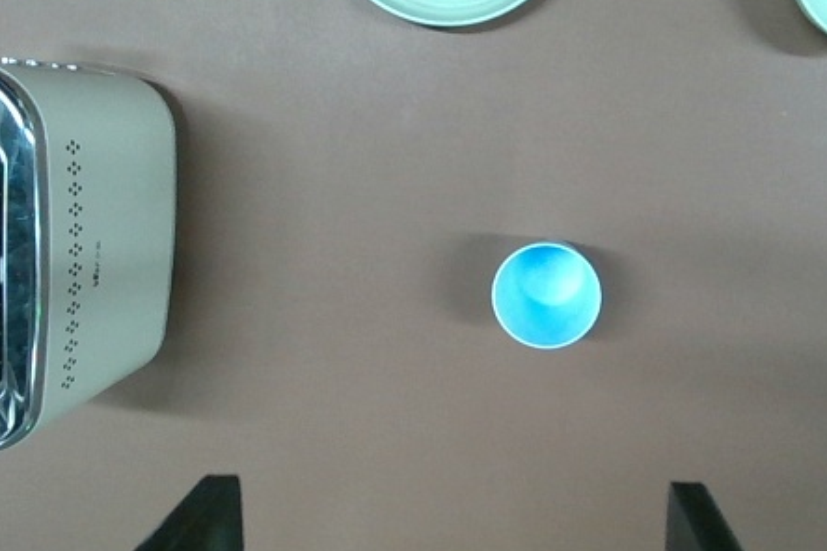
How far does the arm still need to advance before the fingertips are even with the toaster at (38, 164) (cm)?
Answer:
Approx. 27.4cm
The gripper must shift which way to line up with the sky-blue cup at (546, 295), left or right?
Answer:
Right
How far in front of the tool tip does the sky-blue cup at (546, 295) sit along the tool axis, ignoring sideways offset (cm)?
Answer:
Approx. 43.0cm
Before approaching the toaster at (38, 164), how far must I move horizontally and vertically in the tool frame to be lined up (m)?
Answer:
Left 0.268m / up 0.089m
